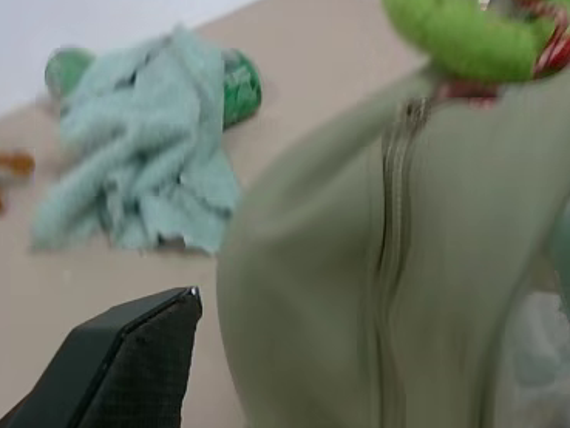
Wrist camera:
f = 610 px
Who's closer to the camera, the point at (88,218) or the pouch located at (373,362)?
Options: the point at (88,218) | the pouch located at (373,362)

the pouch located at (373,362)

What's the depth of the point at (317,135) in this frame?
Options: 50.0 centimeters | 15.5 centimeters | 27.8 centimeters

15.5 centimeters

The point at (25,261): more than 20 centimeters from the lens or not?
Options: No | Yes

Yes

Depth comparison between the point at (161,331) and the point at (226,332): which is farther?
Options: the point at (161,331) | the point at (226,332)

the point at (226,332)

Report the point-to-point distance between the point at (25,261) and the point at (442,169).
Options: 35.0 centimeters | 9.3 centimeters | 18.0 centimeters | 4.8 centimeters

35.0 centimeters

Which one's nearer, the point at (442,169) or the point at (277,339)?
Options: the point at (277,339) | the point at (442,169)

the point at (442,169)

